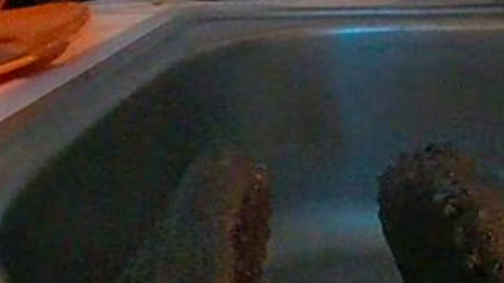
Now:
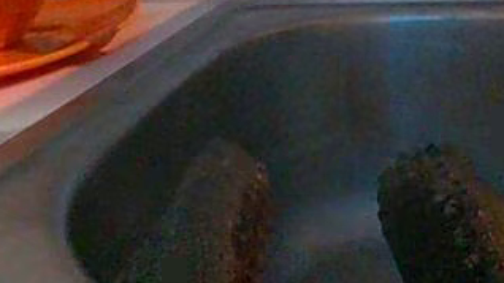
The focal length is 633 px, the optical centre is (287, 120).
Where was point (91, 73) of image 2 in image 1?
[40, 85]
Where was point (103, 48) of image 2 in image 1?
[55, 60]
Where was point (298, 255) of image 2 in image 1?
hidden
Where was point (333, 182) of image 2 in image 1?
[288, 192]
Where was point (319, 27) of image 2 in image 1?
[272, 39]
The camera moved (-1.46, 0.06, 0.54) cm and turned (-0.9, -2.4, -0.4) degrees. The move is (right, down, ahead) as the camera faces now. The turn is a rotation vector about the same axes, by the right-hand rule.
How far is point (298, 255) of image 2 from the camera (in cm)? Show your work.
Same point in image 1: hidden, so can't triangulate
Depth by eye ≈ 45.2 cm
